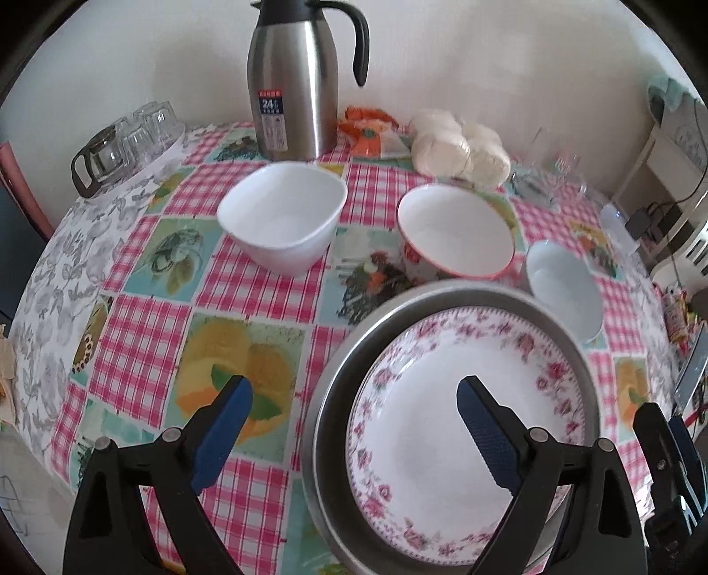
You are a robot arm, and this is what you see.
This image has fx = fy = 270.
How far is the surface at column 153, row 201 from me, looking through this camera? Answer: 31.0 cm
Find the distance between the thermos flask at pixel column 294, row 79 and the camera. Answer: 24.4 cm
distance camera the floral plate at pixel column 443, row 424 Answer: 17.1 cm
Distance of the surface at column 236, row 181 from the lens? Answer: 32.5 cm
Give me the range from the camera to the surface at column 447, row 293. Answer: 18.3 cm
What distance separates the surface at column 152, row 393 from the camera? Answer: 19.0 cm
